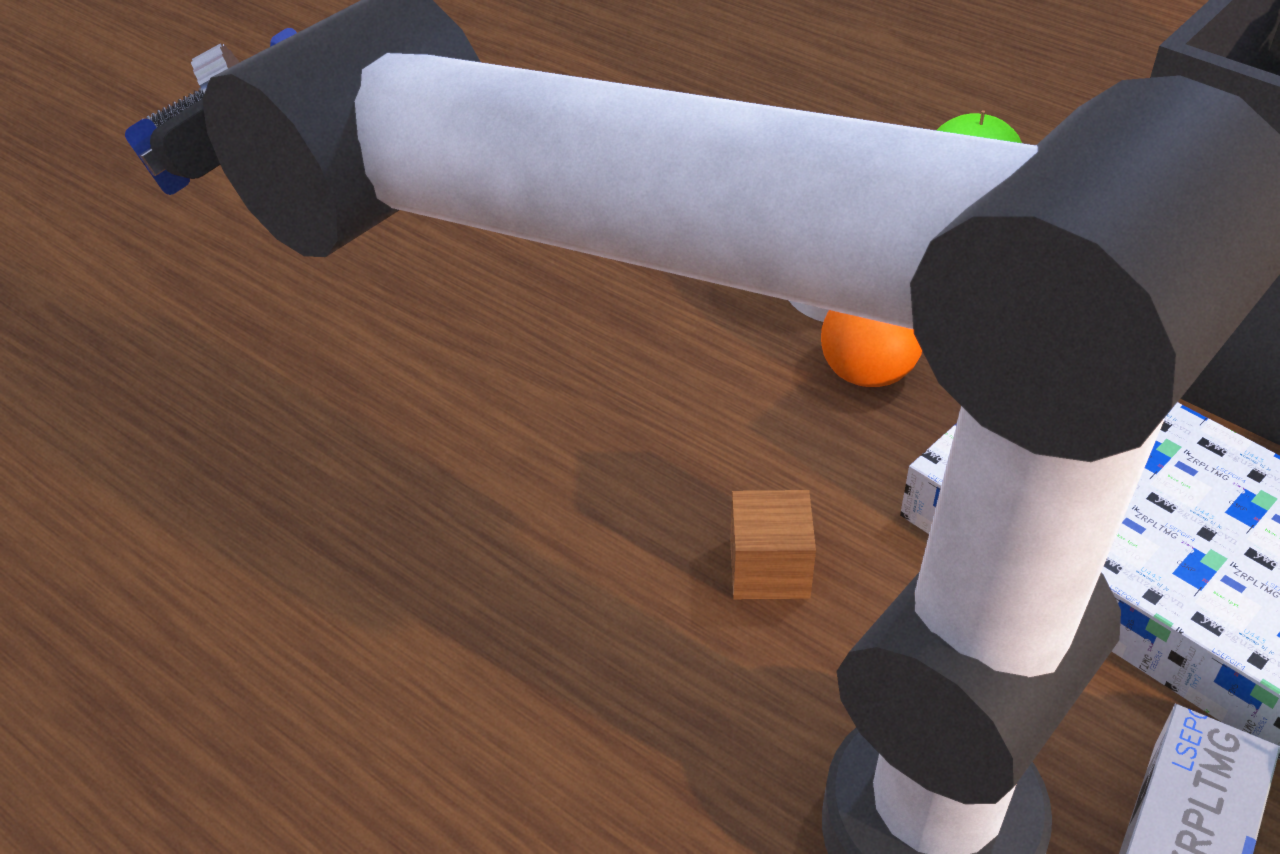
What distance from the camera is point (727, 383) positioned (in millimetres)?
850

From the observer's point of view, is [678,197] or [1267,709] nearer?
[678,197]

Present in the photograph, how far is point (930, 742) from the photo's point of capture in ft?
1.658

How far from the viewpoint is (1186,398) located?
827 millimetres

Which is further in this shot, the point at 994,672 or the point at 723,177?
the point at 994,672

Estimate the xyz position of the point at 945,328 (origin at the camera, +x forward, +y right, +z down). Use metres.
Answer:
(0.375, 0.087, -0.028)

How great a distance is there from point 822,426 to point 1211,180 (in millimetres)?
478

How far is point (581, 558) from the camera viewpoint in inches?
29.64

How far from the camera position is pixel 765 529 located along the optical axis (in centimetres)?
71.0

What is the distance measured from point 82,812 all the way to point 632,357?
1.379 feet

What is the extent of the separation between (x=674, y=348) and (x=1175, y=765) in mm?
405

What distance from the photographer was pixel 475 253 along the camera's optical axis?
94.9 centimetres

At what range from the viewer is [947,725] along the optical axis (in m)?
0.491

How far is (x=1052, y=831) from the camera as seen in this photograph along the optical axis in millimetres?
631

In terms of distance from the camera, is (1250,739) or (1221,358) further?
(1221,358)

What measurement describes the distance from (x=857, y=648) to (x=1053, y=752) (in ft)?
0.702

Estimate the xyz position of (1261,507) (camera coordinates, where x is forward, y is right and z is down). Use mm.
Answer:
(710, 335, 43)
